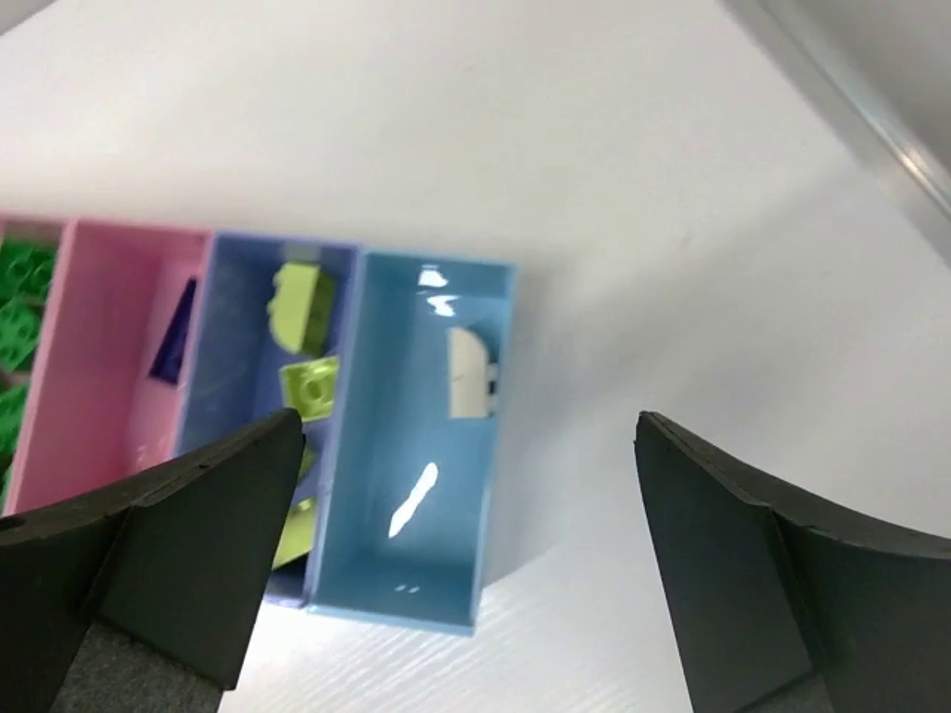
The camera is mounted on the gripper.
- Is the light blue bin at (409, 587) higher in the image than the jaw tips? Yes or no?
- No.
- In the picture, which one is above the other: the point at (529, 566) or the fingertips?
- In the picture, the fingertips are above the point at (529, 566).
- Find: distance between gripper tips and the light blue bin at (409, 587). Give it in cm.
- 17.8 centimeters.
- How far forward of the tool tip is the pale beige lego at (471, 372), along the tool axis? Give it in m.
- Approximately 0.106 meters.
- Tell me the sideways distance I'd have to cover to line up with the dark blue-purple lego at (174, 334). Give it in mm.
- Best guess: 178 millimeters to the left.
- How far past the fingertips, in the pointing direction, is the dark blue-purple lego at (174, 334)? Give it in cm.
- It's 14.2 centimeters.
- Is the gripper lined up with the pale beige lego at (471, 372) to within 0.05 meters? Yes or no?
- No
